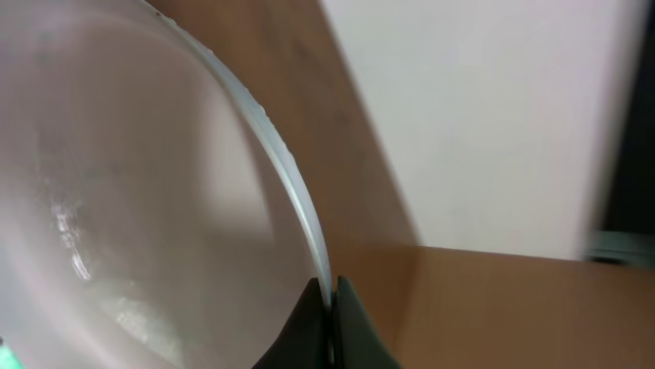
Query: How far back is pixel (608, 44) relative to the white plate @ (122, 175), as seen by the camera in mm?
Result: About 276 mm.
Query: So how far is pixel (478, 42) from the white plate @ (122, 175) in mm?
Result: About 476 mm.
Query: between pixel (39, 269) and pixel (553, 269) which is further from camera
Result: Pixel (553, 269).
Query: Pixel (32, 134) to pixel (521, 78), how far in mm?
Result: About 530 mm.
